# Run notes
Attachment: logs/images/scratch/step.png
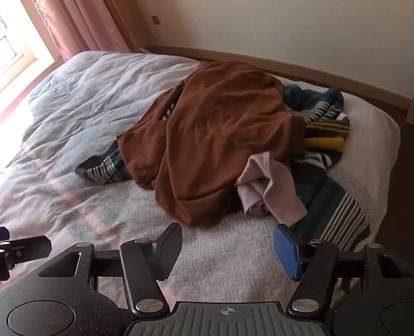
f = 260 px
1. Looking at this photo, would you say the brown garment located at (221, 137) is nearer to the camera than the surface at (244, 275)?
No.
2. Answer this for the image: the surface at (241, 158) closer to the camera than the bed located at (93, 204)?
Yes.
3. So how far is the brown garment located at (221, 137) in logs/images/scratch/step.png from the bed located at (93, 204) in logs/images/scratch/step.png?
Approximately 31.0 centimetres.
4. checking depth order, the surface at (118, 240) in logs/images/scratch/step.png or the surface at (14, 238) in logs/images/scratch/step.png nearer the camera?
The surface at (118, 240) in logs/images/scratch/step.png is closest.
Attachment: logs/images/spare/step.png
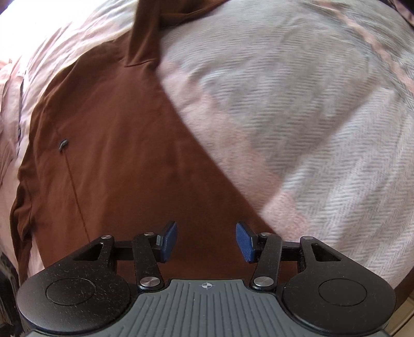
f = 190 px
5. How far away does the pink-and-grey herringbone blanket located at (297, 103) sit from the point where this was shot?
Roughly 17.5 centimetres from the viewpoint.
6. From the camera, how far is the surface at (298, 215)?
Around 17.9 centimetres.
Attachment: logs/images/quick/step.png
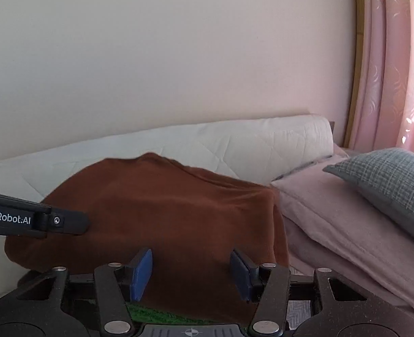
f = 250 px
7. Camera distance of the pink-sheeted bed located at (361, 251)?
It's roughly 43.4 centimetres from the lens.
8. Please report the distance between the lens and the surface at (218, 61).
I'd say 82.0 centimetres.
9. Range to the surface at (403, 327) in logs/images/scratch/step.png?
About 4.1 centimetres from the camera.
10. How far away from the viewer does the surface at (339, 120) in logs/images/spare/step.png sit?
It's roughly 16.5 centimetres from the lens.
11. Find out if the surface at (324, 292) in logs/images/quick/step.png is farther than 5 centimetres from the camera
Yes.
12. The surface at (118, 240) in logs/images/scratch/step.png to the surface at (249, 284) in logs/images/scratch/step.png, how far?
About 25.4 centimetres.
